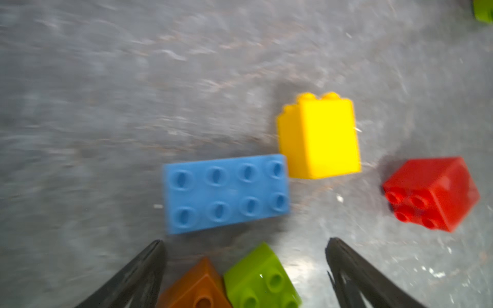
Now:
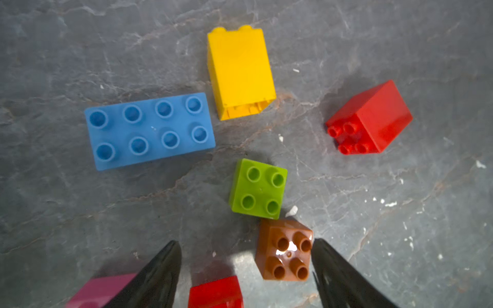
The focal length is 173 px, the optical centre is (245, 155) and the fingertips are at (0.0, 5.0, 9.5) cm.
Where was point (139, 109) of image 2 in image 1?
[222, 172]
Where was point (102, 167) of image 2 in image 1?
[176, 231]
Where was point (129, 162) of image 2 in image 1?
[204, 227]
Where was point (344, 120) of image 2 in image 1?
[410, 191]
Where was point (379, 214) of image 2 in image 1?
[427, 285]
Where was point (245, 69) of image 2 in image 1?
[333, 140]
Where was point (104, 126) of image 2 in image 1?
[186, 188]
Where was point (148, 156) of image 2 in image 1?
[225, 222]
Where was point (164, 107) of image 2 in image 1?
[247, 171]
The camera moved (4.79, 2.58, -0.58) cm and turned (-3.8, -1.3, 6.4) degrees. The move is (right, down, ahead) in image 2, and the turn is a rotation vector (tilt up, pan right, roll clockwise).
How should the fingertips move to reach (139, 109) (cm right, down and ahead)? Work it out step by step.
Match in image 1: (222, 172)
Lens distortion: small
Without the rotation = (222, 172) rotated by (3.8, 1.3, -6.4) degrees = (227, 163)
Parallax in x = 227 − 139 = 88 px
Pixels from centre = 227 − 245 = -18 px
Depth = (focal length × move right − pixels from centre × move ahead) ÷ parallax = (173 × 4.79 − (-18) × (-0.58)) ÷ 88 = (828.67 − 10.44) ÷ 88 = 818.23 ÷ 88 = 9.3 cm
Right of the camera ≈ -5.7 cm
Down from the camera ≈ -2.3 cm
Offset = (right, down, depth) − fingertips = (-5.7, -2.3, 9.3) − (0.0, 5.0, 9.5) = (-5.7, -7.3, -0.2) cm
Is that point where the fingertips would close? no
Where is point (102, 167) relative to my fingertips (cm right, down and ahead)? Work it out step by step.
Match in image 1: (176, 231)
Lens distortion: small
Without the rotation = (176, 231) rotated by (3.8, 1.3, -6.4) degrees = (190, 224)
Parallax in x = 190 − 102 = 88 px
Pixels from centre = 190 − 245 = -55 px
Depth = (focal length × move right − pixels from centre × move ahead) ÷ parallax = (173 × 4.79 − (-55) × (-0.58)) ÷ 88 = (828.67 − 31.9) ÷ 88 = 796.77 ÷ 88 = 9.1 cm
Right of the camera = (x − centre x) × depth ÷ focal length = (102 − 245) × 9.1 ÷ 173 = -7.5 cm
Down from the camera = (y − centre y) × depth ÷ focal length = (167 − 155) × 9.1 ÷ 173 = 0.6 cm
Offset = (right, down, depth) − fingertips = (-7.5, 0.6, 9.1) − (0.0, 5.0, 9.5) = (-7.5, -4.4, -0.4) cm
Is that point where the fingertips would close? no
